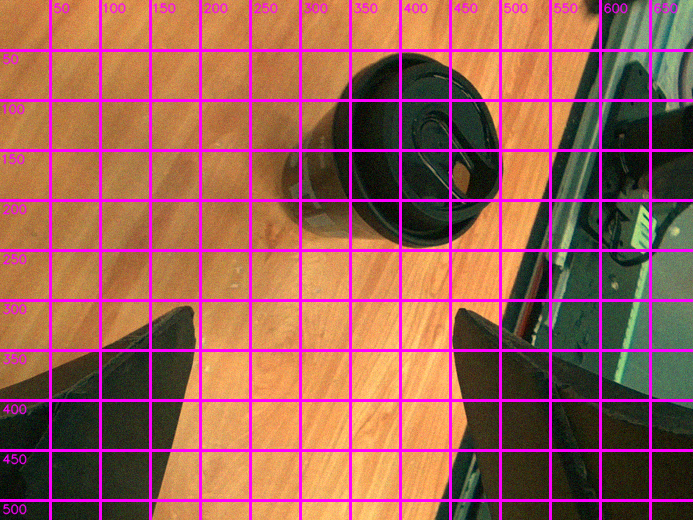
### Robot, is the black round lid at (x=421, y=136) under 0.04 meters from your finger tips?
No.

